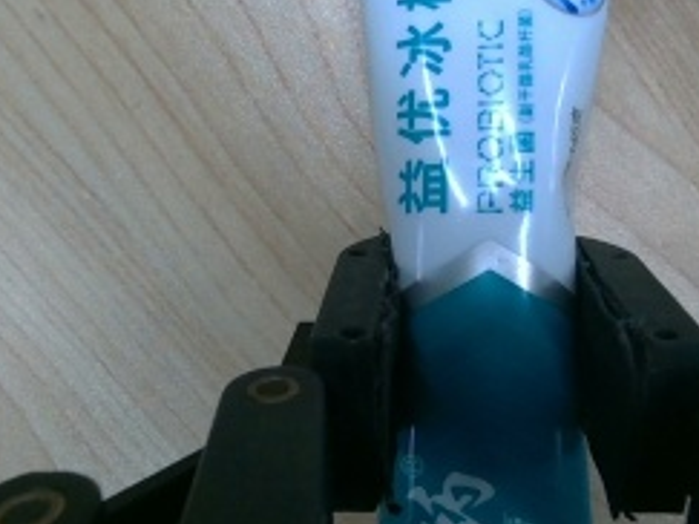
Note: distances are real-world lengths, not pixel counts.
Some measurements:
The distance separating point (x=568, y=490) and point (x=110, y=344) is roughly 3 inches.
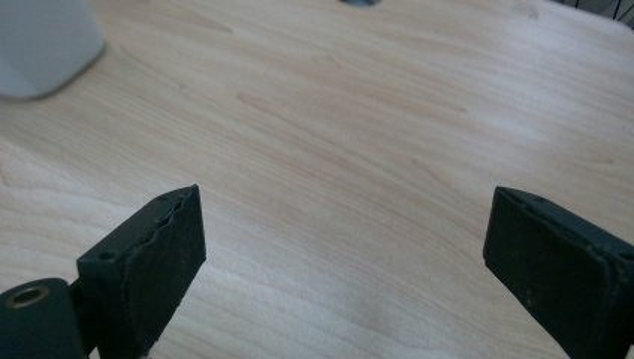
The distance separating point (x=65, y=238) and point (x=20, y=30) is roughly 4 inches.
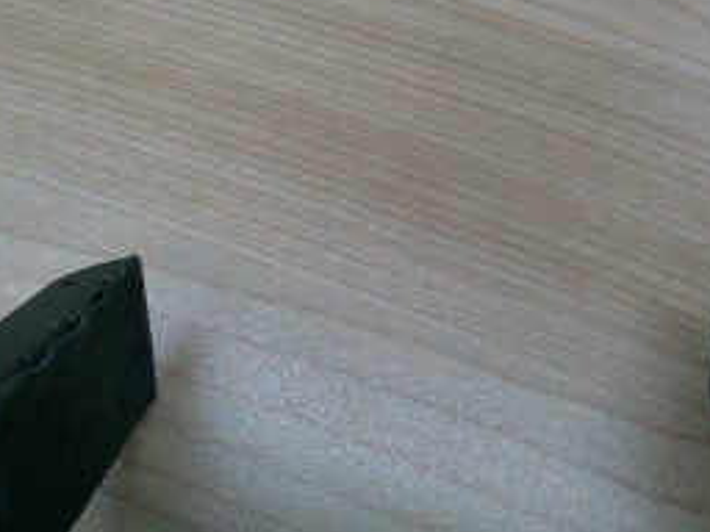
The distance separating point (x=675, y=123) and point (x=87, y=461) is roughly 5 inches.
